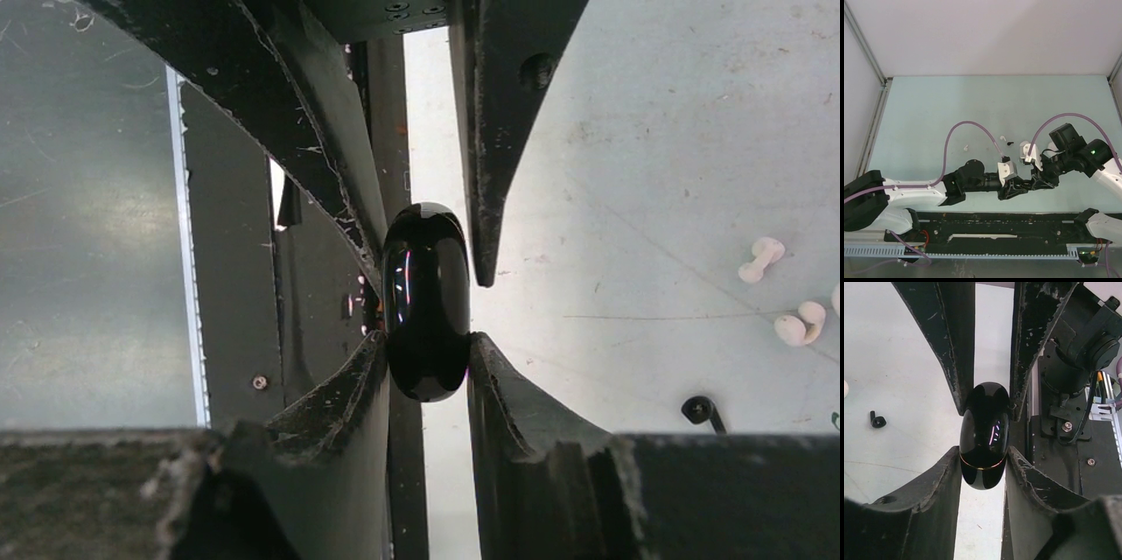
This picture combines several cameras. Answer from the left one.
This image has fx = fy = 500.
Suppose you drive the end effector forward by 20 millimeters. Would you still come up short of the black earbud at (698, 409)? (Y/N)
Y
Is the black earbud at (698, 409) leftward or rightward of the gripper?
right
